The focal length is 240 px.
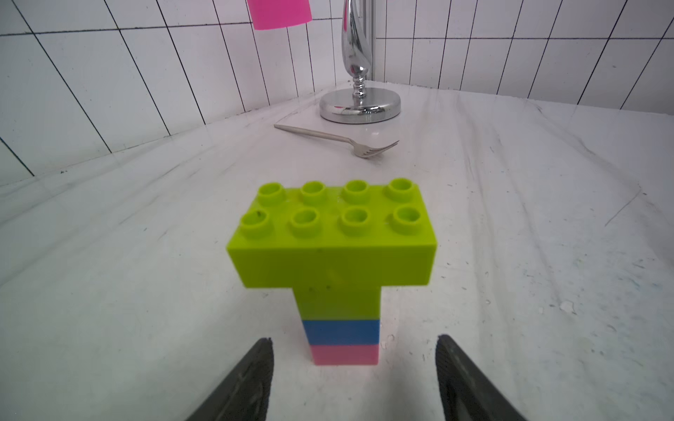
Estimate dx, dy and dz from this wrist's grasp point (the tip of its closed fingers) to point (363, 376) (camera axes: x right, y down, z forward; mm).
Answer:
(6, 19, 12)

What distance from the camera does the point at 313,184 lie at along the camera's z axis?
84mm

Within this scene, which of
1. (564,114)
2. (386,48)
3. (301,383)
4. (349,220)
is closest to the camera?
(349,220)

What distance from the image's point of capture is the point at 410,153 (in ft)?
0.907

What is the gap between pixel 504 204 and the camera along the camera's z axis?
0.657 feet

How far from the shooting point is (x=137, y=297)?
0.478ft

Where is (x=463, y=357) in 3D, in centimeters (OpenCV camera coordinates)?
(3.4, 4.1, 7.2)

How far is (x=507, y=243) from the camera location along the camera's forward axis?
168 millimetres

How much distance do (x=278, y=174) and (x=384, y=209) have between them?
0.653 feet

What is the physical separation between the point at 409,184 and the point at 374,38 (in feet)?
2.216

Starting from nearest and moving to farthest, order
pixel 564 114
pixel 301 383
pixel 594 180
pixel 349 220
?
pixel 349 220
pixel 301 383
pixel 594 180
pixel 564 114

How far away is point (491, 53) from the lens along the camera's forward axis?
0.485 metres

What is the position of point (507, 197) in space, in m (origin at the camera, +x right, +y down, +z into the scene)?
(0.139, -0.012, 0.208)

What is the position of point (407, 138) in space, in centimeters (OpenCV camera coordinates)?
(7.6, -8.9, 31.0)

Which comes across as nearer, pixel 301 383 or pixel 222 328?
pixel 301 383

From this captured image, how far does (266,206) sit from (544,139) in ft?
1.166

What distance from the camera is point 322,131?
1.124ft

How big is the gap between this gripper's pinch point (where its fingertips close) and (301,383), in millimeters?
32

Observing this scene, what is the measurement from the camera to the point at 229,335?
4.90 inches

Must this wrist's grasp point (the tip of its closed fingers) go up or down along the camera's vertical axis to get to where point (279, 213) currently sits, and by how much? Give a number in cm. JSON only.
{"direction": "up", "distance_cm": 5.0}

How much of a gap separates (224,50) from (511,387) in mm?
521

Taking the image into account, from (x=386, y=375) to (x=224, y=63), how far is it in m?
0.484

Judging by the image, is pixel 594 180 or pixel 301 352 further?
pixel 594 180

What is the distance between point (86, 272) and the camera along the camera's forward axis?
0.532 feet

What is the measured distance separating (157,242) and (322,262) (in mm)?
180

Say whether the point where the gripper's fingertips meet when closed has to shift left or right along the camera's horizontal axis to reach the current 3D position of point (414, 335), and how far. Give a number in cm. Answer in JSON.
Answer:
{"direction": "right", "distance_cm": 3.3}
